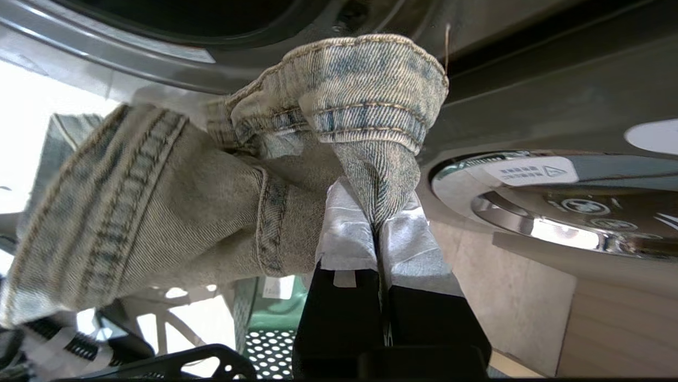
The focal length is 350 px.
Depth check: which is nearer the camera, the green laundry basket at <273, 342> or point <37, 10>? point <37, 10>
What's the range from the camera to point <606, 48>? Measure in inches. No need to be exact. 8
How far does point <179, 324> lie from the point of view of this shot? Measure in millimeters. 760
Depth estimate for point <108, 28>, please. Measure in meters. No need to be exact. 0.42
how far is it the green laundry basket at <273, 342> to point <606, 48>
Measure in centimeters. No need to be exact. 80
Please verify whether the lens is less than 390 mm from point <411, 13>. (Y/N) Y
